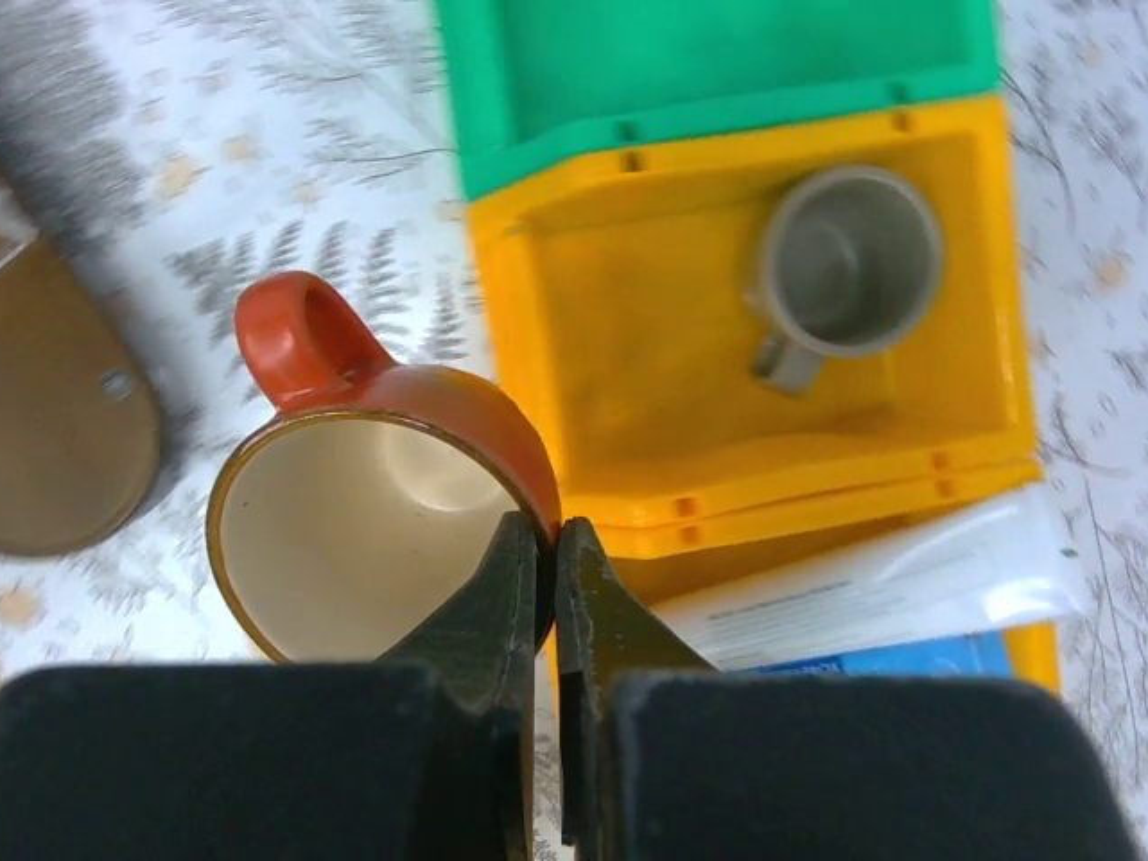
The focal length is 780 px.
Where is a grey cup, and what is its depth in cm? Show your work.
Location: (851, 252)
Endpoints: (758, 262), (929, 304)
Size in pixels = √((929 - 758)² + (304 - 262)²) = 176 px
Real size ≈ 6.3 cm
Depth = focal length · real size / size in pixels = 780 · 6.3 / 176 = 27.9 cm
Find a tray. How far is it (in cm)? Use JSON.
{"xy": [612, 241], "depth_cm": 31.7}
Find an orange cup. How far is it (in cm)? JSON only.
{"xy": [370, 485], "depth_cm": 16.5}
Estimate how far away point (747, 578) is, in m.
0.298
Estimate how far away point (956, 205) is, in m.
0.261
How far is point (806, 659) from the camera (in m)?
0.287
